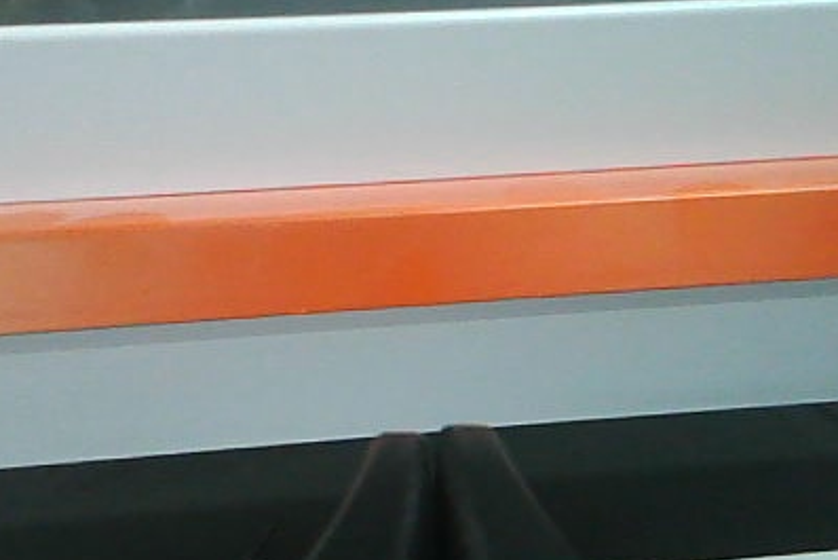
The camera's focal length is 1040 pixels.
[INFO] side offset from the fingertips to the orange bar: 7 mm right
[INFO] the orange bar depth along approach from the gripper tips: 103 mm
